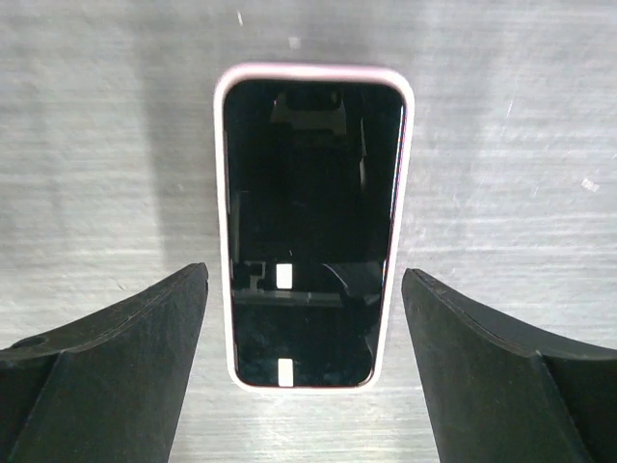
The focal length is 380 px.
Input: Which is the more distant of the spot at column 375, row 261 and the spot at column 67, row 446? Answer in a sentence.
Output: I think the spot at column 375, row 261.
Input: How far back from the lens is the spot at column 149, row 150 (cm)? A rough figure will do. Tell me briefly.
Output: 16 centimeters from the camera.
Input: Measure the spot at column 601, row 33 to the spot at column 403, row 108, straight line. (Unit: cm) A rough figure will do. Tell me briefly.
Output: roughly 8 centimeters
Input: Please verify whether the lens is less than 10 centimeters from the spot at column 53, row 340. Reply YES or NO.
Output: YES
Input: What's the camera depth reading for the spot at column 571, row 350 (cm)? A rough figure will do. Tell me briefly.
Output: About 7 centimeters.
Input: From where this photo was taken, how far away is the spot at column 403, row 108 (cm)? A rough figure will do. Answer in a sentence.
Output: Its depth is about 15 centimeters.
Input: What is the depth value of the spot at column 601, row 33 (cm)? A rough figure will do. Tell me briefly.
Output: 15 centimeters or so.
